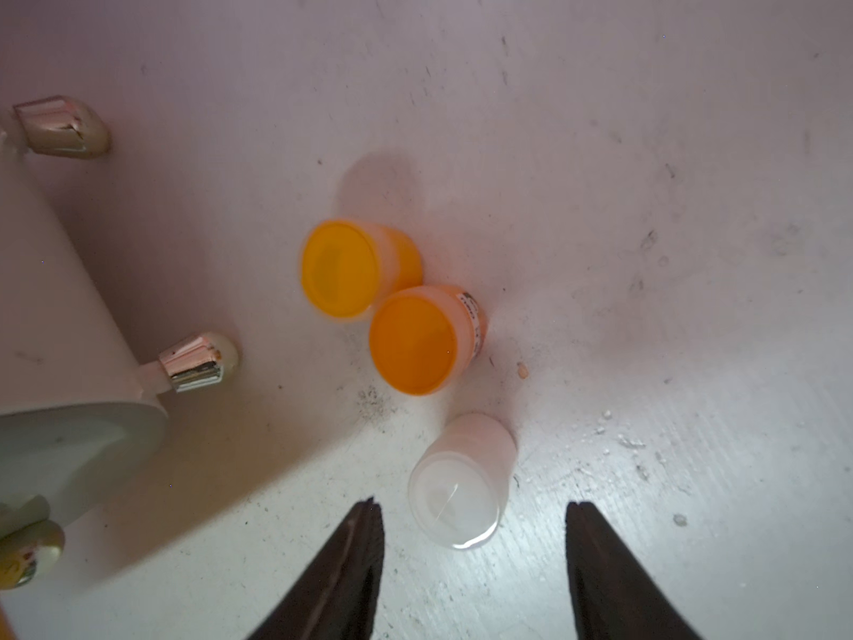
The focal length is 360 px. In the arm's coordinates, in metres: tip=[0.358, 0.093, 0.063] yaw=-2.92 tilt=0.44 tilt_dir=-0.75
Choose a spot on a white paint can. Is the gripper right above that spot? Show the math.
White paint can: pixel (457, 487)
Where the gripper would land: (503, 470)
Gap right in the image ≈ -0.014 m
Gap up in the image ≈ -0.004 m
Image right, in the arm's axes = (cos(yaw), sin(yaw)) = (cos(-2.92), sin(-2.92)) = (-0.976, -0.220)
Image up, in the arm's axes = (-sin(yaw), cos(yaw)) = (0.220, -0.976)
Move = gap right × image right + gap up × image up = -0.014 × (-0.976, -0.220) + (-0.004) × (0.220, -0.976) = (0.013, 0.007) m
New position = tip + move = (0.358, 0.093) + (0.013, 0.007) = (0.371, 0.100) m
Distance to move = √(0.013² + 0.007²) = 0.015 m
Lined up (within 0.02 m)? 0.015 < 0.02, so yes
